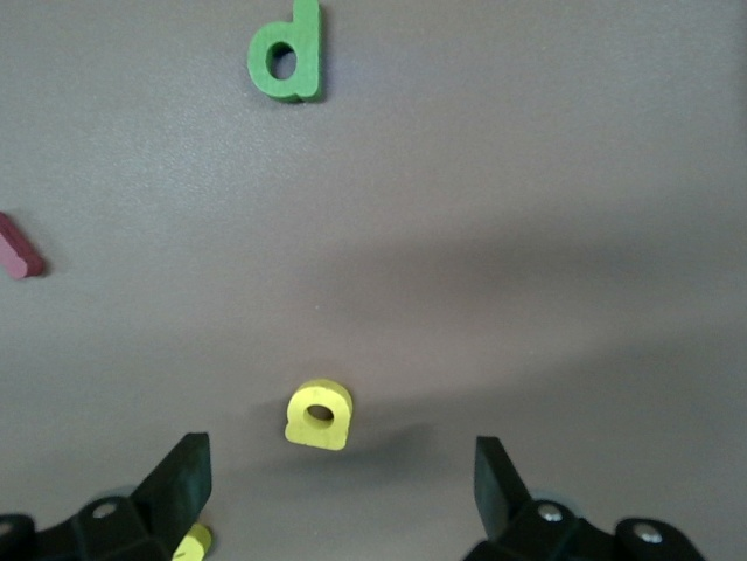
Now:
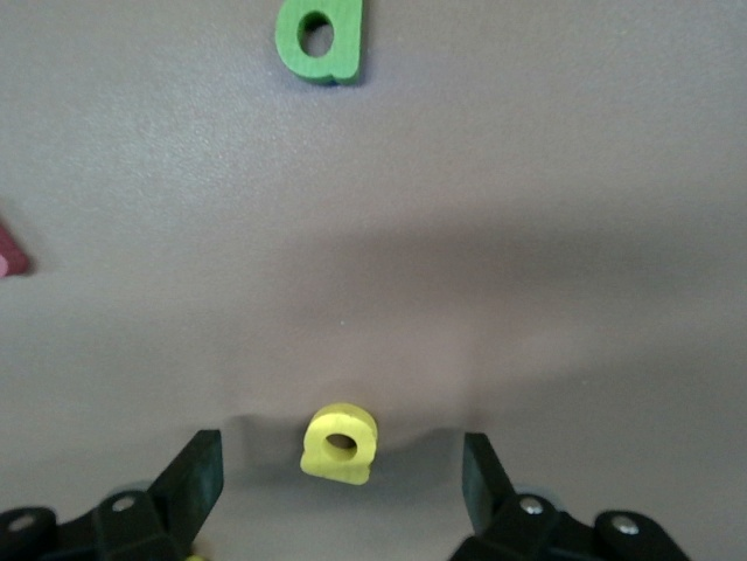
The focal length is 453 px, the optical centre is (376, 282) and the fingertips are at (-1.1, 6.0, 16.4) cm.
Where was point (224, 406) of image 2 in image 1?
[217, 385]
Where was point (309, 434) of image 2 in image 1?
[291, 406]
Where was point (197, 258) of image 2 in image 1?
[190, 256]
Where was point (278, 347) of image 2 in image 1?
[263, 331]
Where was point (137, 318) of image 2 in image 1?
[139, 310]
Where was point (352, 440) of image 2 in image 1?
[329, 410]
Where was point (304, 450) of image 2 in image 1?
[287, 421]
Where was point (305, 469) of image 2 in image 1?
[289, 437]
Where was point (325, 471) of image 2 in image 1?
[306, 439]
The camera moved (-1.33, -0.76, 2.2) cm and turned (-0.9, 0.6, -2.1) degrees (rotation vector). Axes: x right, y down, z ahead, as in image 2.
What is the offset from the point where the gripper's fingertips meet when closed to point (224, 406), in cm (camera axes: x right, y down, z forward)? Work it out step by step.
In image 1: (217, 385)
Lens distortion: small
With the camera's turn undone = (217, 385) rotated by (0.9, -0.6, 2.1) degrees = (209, 372)
Shift in y = 372 - 406 = -34 px
Pixels from centre = 372 - 282 = 90 px
Depth = (focal length * move down - pixels from centre * move ahead) / shift = (453 * (-0.76) - 90 * 2.2) / (-34) = (-344.28 - 198) / (-34) = -542.28 / (-34) = 15.9 cm
Right of the camera = (x - centre x) * depth / focal length = (224 - 376) * 15.9 / 453 = -5.3 cm
Down from the camera = (y - centre y) * depth / focal length = (406 - 282) * 15.9 / 453 = 4.4 cm
Offset = (right, down, depth) - fingertips = (-5.3, 4.4, 15.9) - (-1.1, 6.0, 16.4) = (-4.2, -1.6, -0.5) cm
Between the fingers? maybe
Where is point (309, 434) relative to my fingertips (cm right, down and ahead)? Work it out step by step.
In image 1: (291, 406)
Lens distortion: small
With the camera's turn undone = (291, 406) rotated by (0.9, -0.6, 2.1) degrees = (282, 395)
Shift in y = 395 - 434 = -39 px
Pixels from centre = 395 - 282 = 113 px
Depth = (focal length * move down - pixels from centre * move ahead) / shift = (453 * (-0.76) - 113 * 2.2) / (-39) = (-344.28 - 248.6) / (-39) = -592.88 / (-39) = 15.2 cm
Right of the camera = (x - centre x) * depth / focal length = (309 - 376) * 15.2 / 453 = -2.2 cm
Down from the camera = (y - centre y) * depth / focal length = (434 - 282) * 15.2 / 453 = 5.1 cm
Offset = (right, down, depth) - fingertips = (-2.2, 5.1, 15.2) - (-1.1, 6.0, 16.4) = (-1.1, -0.9, -1.2) cm
Between the fingers? maybe
